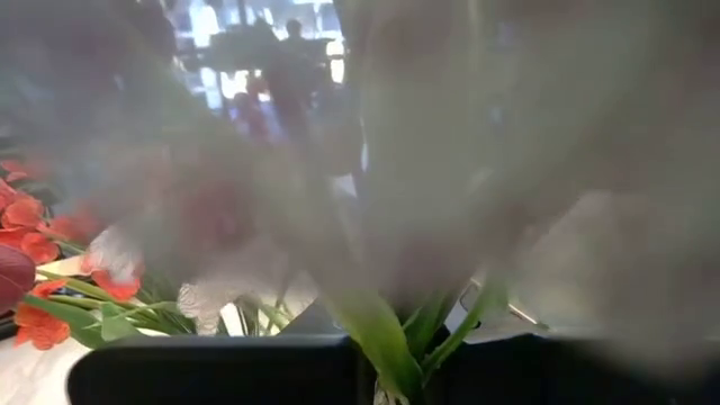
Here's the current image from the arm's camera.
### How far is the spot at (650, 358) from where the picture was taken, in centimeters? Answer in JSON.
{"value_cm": 3.5}

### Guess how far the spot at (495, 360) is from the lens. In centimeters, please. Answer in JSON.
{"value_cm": 5.0}

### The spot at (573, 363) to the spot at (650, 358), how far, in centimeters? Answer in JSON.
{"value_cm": 0.8}

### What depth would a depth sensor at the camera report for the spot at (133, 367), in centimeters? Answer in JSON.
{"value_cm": 3.4}

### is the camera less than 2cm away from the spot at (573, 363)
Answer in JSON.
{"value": false}

